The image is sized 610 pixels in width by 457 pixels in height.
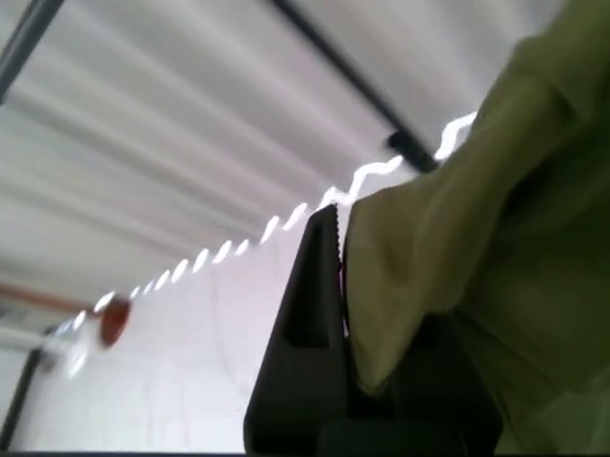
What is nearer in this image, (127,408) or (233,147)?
(233,147)

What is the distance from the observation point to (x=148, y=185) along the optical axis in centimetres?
159.9

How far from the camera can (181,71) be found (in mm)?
1156

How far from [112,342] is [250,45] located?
203.5 centimetres

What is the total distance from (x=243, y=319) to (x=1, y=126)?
1.089 meters

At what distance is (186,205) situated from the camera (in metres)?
1.712

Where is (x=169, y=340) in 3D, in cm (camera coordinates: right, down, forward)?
(-66.5, 55.6, 203.0)

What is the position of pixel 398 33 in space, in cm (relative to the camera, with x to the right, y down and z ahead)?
(24.8, -51.7, 108.3)

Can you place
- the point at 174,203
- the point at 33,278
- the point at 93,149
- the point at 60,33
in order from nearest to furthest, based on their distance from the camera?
the point at 60,33 → the point at 93,149 → the point at 174,203 → the point at 33,278

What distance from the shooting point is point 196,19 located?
1031 millimetres

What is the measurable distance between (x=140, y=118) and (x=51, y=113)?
273 mm

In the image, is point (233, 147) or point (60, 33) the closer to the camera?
point (60, 33)

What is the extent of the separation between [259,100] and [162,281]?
145.4 cm

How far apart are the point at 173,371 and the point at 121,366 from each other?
0.528 meters

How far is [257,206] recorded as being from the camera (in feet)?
5.682

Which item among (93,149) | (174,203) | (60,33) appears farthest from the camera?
(174,203)

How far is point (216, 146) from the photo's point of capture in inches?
55.99

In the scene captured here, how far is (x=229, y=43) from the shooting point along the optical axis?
1094 mm

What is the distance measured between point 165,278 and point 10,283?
862 mm

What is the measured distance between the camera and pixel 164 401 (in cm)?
183.2

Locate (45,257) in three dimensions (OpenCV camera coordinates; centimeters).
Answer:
(-129.8, 14.4, 206.1)

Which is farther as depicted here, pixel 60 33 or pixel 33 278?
pixel 33 278

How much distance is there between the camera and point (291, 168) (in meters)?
1.529
